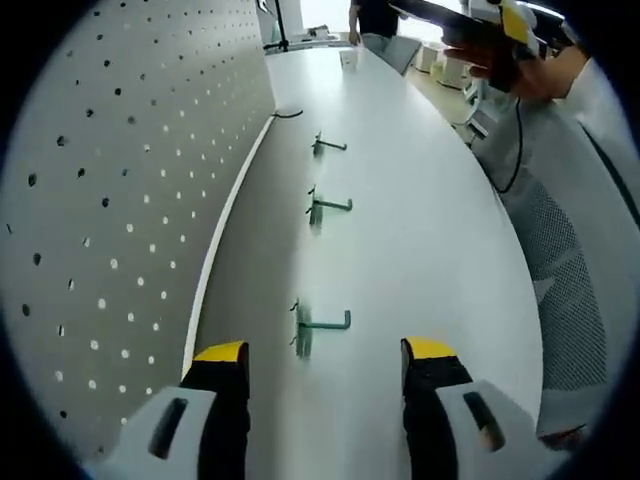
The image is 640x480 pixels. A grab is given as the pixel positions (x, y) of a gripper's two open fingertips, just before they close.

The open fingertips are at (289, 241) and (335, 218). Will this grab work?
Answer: No

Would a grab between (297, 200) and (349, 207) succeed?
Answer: Yes

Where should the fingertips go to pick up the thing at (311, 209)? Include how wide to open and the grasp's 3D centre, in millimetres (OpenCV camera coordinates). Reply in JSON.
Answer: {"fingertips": [[290, 219], [344, 199]], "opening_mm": 60, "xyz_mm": [-5, -36, 211]}

